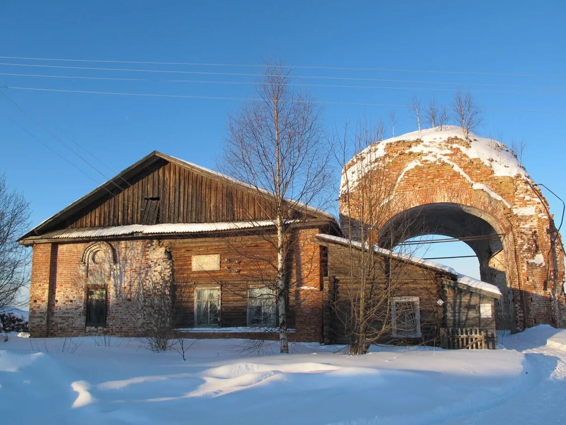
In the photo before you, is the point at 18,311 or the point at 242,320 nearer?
the point at 242,320

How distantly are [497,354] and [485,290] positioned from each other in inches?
105

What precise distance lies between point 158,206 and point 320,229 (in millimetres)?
6084

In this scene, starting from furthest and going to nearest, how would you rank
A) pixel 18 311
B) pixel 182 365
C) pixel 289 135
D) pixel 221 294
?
pixel 18 311, pixel 221 294, pixel 289 135, pixel 182 365

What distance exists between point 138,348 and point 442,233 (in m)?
17.5

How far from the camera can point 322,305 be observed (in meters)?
14.3

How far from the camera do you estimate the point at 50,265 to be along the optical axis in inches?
674

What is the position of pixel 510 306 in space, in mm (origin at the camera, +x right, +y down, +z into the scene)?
(8698, 3594, 17870)

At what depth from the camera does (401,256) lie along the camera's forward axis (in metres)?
12.9

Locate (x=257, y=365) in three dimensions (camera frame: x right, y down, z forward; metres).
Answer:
(-0.47, 2.77, 8.43)

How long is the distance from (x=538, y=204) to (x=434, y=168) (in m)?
3.95

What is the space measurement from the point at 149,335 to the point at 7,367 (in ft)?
19.6

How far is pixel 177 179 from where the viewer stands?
55.3 feet

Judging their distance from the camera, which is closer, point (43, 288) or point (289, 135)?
point (289, 135)

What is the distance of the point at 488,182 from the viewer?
17724 mm

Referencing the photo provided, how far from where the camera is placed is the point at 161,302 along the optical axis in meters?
12.4

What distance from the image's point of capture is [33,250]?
682 inches

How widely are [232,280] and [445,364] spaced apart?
8005mm

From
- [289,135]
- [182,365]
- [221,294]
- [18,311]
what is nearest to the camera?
[182,365]

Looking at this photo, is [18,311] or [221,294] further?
[18,311]

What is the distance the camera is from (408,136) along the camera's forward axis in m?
19.0

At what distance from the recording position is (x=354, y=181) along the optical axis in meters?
17.3

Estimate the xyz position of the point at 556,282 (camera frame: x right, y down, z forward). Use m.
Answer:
(9.85, 2.53, 16.85)
